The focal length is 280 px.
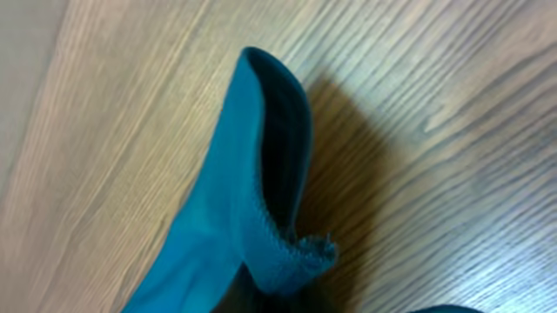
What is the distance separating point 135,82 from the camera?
300 millimetres

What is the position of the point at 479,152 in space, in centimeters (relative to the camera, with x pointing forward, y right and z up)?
(18.5, 13.5, 0.2)

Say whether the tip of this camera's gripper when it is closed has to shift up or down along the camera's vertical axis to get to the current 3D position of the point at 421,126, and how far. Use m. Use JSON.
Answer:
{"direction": "up", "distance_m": 0.055}

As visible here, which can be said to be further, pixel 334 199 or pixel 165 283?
pixel 165 283

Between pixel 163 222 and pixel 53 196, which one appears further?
pixel 53 196

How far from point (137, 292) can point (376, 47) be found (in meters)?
0.376

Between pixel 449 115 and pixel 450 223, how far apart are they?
7.6 centimetres

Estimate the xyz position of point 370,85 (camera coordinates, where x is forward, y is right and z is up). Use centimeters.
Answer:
(20.6, 6.9, 5.1)

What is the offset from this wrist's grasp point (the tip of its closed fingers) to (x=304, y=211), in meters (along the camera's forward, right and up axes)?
(0.148, 0.024, -0.014)

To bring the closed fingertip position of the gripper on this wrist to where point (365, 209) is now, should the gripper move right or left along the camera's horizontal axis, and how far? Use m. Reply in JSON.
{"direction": "right", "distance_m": 0.070}

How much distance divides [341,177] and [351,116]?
0.048 meters

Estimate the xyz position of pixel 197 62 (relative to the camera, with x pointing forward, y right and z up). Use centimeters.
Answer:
(26.5, -7.4, 8.8)

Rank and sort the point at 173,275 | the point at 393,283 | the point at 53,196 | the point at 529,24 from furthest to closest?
the point at 53,196
the point at 173,275
the point at 393,283
the point at 529,24

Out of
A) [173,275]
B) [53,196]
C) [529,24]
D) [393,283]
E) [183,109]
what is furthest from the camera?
[53,196]

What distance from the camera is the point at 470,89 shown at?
182 millimetres

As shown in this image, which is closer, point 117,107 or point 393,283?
point 393,283

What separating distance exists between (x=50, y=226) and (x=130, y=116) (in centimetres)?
24.6

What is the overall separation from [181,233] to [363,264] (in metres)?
0.180

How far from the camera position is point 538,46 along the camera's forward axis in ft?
0.545

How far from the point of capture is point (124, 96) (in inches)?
12.16

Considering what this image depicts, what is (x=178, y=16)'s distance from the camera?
0.266 meters

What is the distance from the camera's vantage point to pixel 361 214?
22.3cm

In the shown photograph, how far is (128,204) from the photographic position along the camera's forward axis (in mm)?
331

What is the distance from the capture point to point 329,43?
214 mm

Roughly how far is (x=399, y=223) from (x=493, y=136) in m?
0.085

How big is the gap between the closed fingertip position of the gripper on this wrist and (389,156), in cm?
14.5

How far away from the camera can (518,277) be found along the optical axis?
0.612ft
